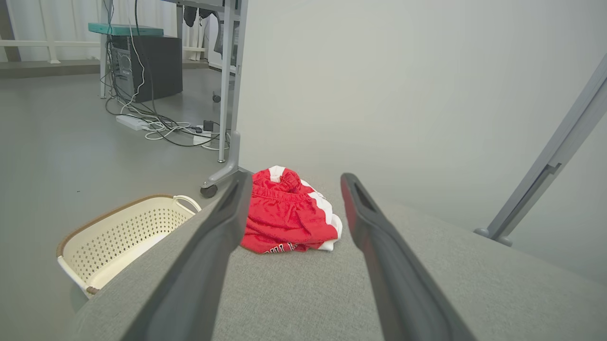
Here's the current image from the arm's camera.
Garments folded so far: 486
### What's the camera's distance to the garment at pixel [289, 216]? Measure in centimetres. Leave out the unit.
35.5

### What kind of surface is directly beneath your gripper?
It is a plain grey surface with a fabric-like look.

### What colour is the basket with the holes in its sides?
Cream or off-white.

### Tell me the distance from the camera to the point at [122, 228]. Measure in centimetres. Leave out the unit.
65.7

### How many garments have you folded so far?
I have folded 486 garments so far.

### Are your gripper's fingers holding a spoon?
No, they aren't.

